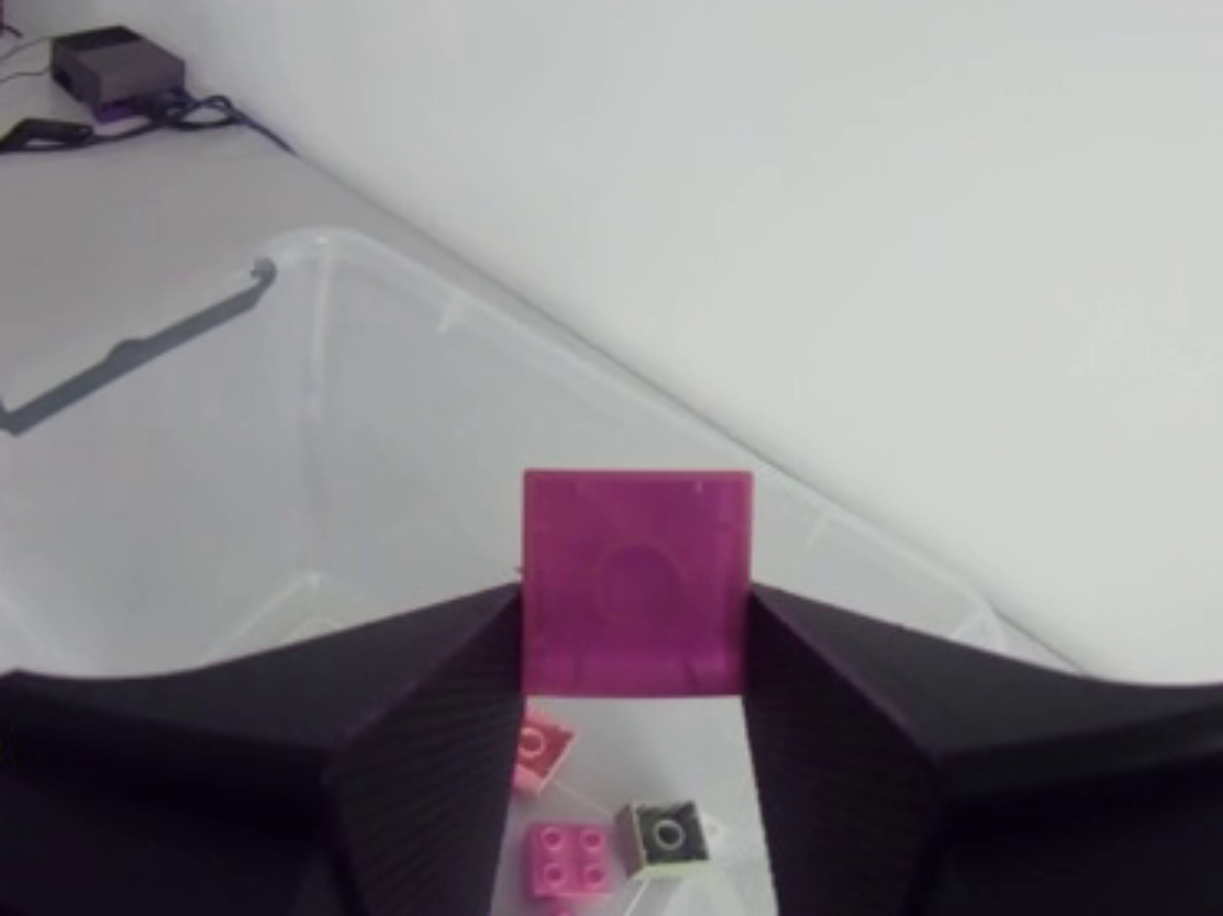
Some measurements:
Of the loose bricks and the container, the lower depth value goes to the container.
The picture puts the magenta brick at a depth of 4in.
